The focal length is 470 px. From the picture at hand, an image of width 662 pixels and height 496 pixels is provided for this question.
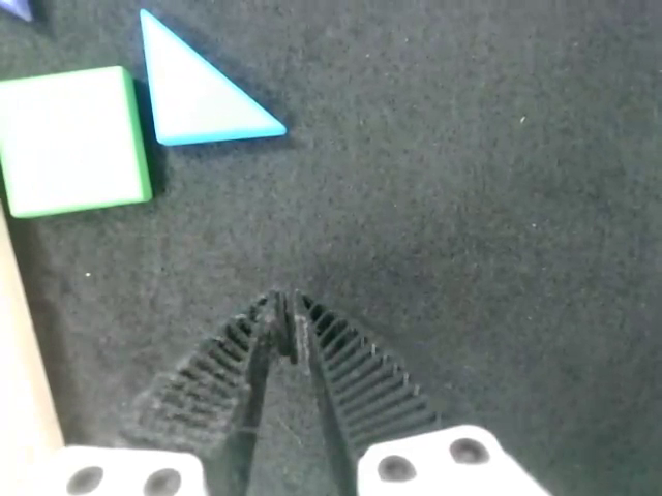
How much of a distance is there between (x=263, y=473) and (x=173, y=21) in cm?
13.5

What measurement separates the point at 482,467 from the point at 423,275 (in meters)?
0.072

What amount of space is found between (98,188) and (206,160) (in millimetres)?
30

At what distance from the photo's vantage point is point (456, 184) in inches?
5.52

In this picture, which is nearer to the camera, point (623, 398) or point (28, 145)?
point (28, 145)

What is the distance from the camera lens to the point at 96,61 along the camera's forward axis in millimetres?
134

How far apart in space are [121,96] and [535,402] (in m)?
0.149

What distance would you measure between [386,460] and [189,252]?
86 mm

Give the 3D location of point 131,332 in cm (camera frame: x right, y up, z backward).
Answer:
(-5.7, -2.7, -13.8)

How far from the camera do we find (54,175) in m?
0.126

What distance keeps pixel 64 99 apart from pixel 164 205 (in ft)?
0.121

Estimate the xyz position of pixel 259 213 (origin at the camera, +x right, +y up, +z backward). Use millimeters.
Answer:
(-19, 8, -138)

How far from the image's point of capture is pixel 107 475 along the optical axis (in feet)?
0.232

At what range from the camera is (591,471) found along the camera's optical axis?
14.7 cm

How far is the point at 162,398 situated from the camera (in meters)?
0.088

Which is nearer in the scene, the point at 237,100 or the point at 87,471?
the point at 87,471

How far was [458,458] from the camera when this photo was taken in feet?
0.255

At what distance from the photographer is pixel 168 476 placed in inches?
2.85

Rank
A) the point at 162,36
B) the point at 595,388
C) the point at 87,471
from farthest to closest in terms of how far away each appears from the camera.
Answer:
the point at 595,388 → the point at 162,36 → the point at 87,471

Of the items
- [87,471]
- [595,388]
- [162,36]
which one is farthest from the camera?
[595,388]

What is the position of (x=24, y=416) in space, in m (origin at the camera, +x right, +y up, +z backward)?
(-0.087, -0.051, -0.136)

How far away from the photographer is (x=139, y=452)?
75 mm

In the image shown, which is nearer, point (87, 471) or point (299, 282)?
point (87, 471)
